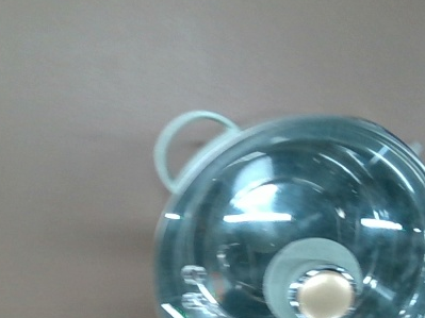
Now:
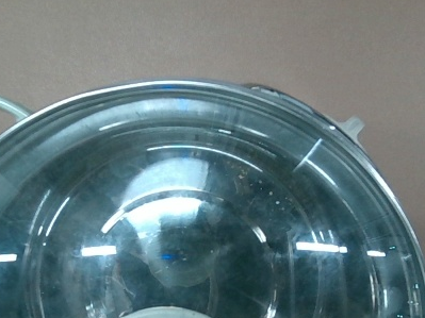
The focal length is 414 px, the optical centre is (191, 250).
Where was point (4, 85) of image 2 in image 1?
[169, 94]
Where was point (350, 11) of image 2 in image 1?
[412, 63]
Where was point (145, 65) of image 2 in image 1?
[268, 88]
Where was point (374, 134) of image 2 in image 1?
[419, 148]
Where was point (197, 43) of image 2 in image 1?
[305, 76]
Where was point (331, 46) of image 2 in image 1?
[396, 86]
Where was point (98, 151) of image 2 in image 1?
[271, 148]
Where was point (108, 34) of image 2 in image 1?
[245, 65]
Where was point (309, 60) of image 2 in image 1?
[380, 94]
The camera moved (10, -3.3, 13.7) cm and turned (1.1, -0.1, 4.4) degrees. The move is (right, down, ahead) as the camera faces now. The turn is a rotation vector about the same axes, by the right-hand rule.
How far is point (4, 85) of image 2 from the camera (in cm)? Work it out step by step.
In image 1: (169, 94)
Lens distortion: small
Corrected for the turn = (169, 94) rotated by (-1.1, 0.1, -4.4) degrees = (158, 105)
Disparity in x = 158 − 4 = 154 px
Pixels from centre = 158 − 191 = -33 px
Depth = (focal length × move right − pixels from centre × move ahead) / disparity = (414 × 10 − (-33) × 13.7) / 154 = (4140 − (-452.1)) / 154 = 4592.1 / 154 = 29.8 cm
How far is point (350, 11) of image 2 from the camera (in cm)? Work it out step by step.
In image 1: (412, 63)
Lens distortion: small
Corrected for the turn = (412, 63) rotated by (-1.1, 0.1, -4.4) degrees = (396, 56)
Disparity in x = 396 − 350 = 46 px
Pixels from centre = 396 − 191 = 205 px
Depth = (focal length × move right − pixels from centre × move ahead) / disparity = (414 × 10 − 205 × 13.7) / 46 = (4140 − 2808.5) / 46 = 1331.5 / 46 = 28.9 cm
